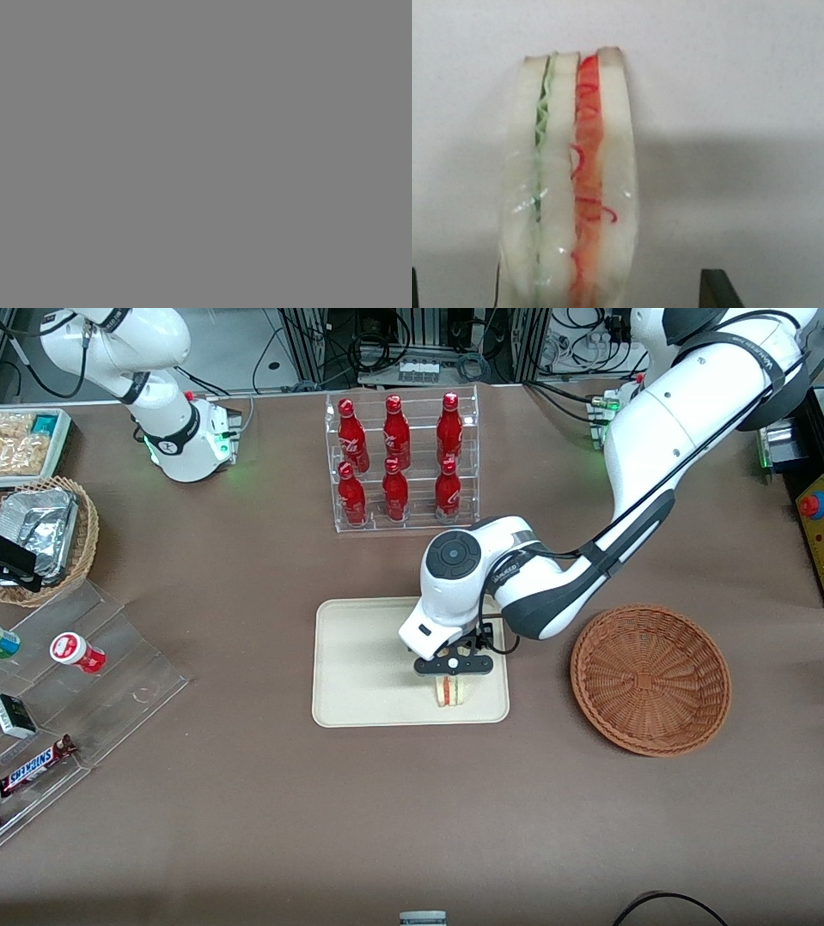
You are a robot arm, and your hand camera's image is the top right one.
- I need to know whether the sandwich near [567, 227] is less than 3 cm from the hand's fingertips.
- Yes.
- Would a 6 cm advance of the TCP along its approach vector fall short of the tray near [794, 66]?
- Yes.
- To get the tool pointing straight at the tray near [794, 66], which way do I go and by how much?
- To aim the arm at the tray near [794, 66], jog it 10.7 cm to the right and 6.7 cm up.
